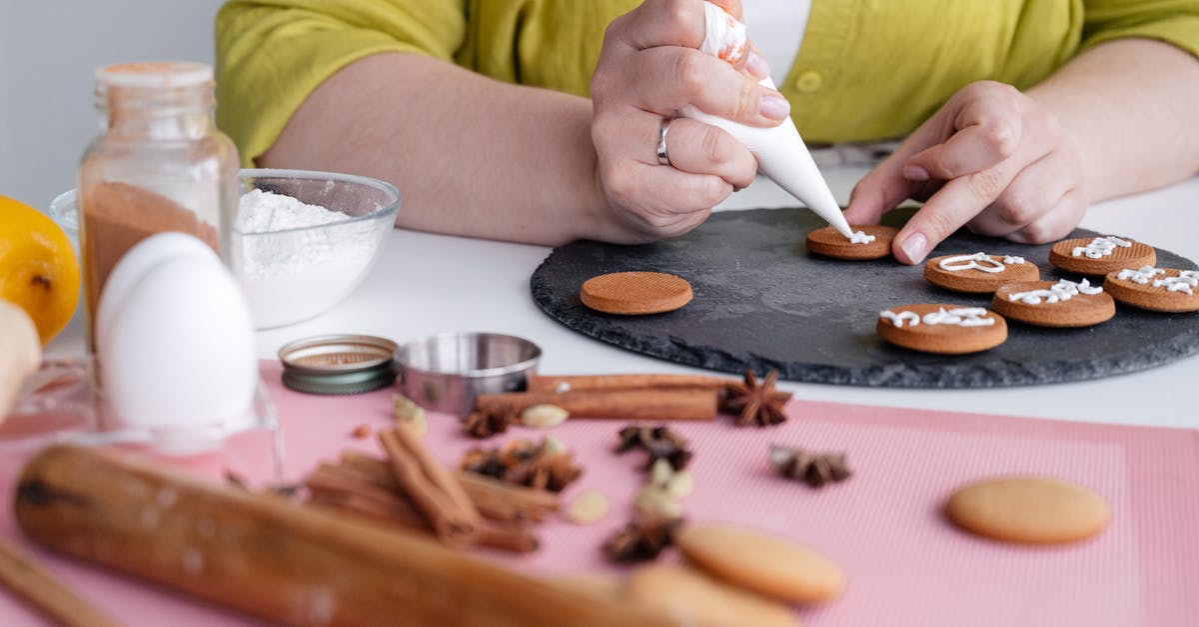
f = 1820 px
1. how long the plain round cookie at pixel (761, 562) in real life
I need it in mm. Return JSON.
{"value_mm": 48}
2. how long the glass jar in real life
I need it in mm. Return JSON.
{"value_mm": 101}
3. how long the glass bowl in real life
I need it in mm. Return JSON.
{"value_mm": 122}
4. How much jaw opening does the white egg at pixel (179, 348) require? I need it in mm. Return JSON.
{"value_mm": 48}
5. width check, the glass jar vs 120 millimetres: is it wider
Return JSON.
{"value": false}
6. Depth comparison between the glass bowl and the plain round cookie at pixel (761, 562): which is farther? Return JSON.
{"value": "glass bowl"}
